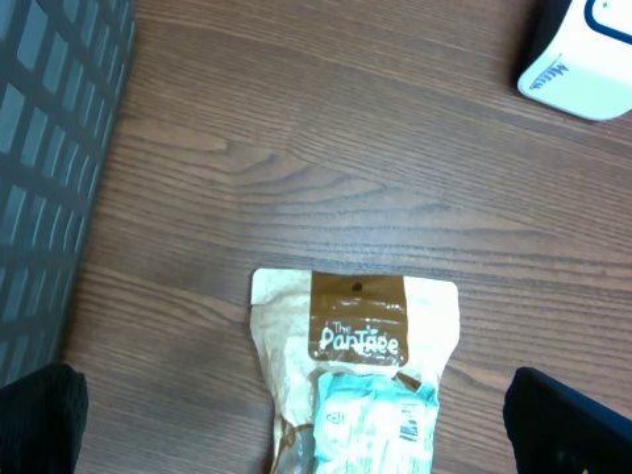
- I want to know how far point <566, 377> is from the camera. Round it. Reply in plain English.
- Estimated at 0.35 m.
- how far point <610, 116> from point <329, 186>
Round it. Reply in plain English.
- 0.24 m or so.
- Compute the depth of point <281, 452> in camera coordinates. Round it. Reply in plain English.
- Its depth is about 0.29 m.
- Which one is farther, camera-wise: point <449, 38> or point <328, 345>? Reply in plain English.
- Point <449, 38> lies farther out.
